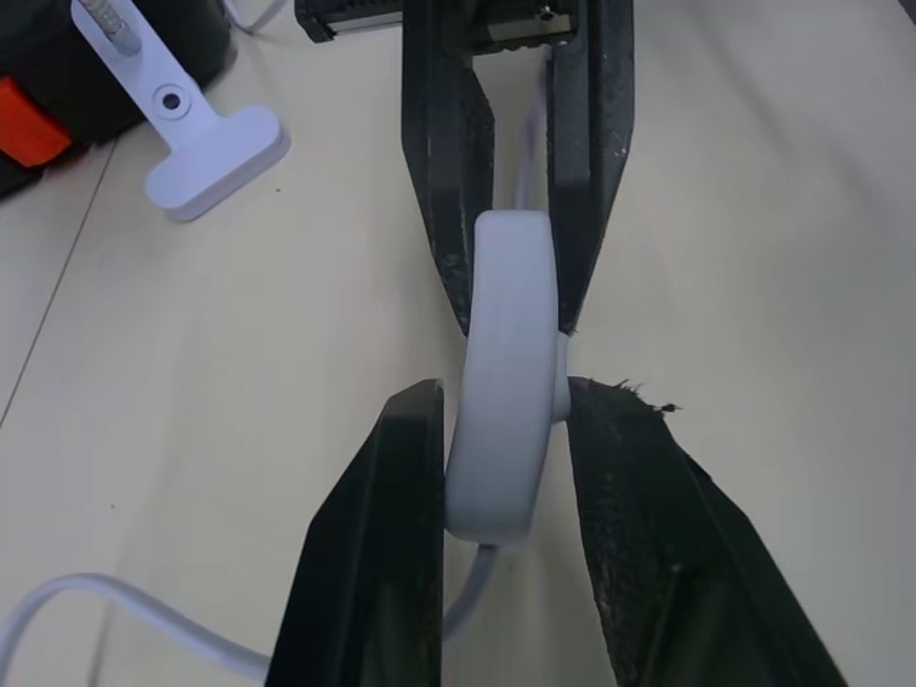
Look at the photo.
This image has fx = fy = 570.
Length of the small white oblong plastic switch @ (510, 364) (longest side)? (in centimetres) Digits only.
5
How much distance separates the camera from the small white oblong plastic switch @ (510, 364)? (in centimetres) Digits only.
8
